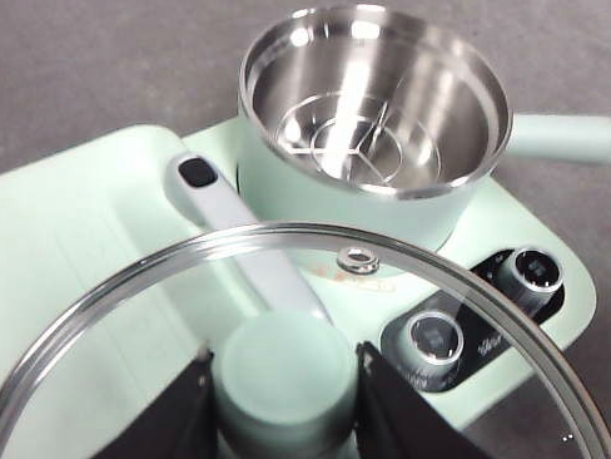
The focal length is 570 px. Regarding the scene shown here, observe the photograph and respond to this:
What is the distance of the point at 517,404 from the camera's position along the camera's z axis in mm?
376

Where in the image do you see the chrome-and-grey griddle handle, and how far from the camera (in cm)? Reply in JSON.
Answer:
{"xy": [220, 200], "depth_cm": 29.0}

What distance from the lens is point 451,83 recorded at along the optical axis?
37.2 cm

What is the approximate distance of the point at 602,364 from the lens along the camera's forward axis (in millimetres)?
402

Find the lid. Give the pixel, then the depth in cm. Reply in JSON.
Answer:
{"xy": [289, 366], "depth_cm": 10.9}

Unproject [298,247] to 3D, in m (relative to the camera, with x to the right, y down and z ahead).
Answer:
(-0.002, 0.006, 0.190)

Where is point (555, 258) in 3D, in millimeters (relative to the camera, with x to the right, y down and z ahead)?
(153, 18, 356)

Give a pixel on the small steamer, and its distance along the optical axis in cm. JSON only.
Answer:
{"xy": [371, 102], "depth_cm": 39.0}

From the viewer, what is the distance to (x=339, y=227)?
187mm

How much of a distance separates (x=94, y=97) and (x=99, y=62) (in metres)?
0.047

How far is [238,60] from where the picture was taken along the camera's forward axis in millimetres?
542

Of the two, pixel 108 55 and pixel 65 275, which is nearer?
pixel 65 275

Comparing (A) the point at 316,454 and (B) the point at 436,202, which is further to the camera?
(B) the point at 436,202

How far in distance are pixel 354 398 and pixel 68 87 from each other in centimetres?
47.4

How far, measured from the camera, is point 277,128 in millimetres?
359

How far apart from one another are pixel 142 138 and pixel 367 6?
0.550 ft

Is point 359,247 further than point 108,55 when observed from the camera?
No

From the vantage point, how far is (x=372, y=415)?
9.3 centimetres

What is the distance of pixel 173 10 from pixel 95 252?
1.178ft

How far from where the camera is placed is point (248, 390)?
0.342ft
